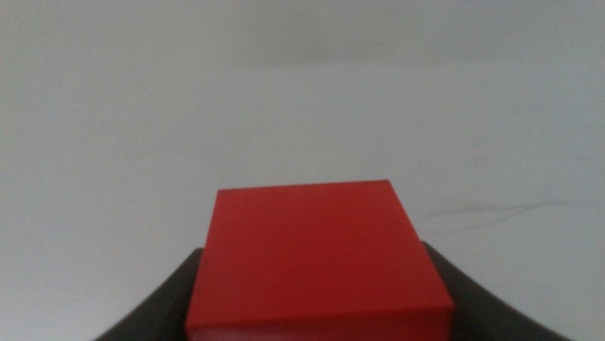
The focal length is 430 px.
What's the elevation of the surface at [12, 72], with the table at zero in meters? 0.00 m
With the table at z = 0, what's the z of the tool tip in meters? 0.10 m
